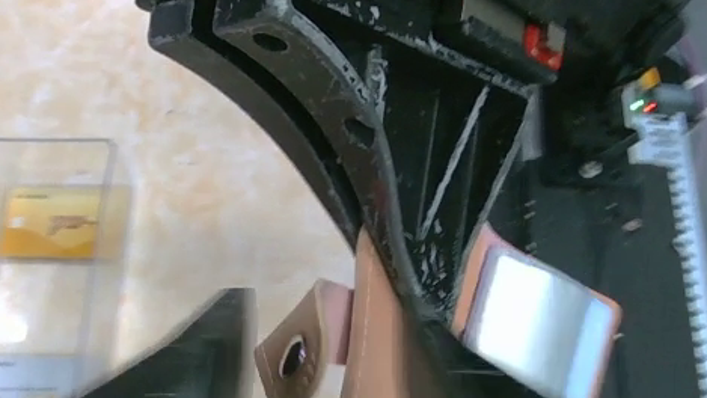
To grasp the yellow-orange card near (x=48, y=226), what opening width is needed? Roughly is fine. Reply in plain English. Approximately 0.07 meters.
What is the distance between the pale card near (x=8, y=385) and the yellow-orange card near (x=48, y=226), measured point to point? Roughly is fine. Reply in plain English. About 0.12 meters, straight-line.
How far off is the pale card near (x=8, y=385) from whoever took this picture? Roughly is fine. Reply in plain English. Somewhere near 0.43 meters.
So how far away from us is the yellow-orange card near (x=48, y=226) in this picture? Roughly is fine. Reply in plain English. Approximately 0.48 meters.
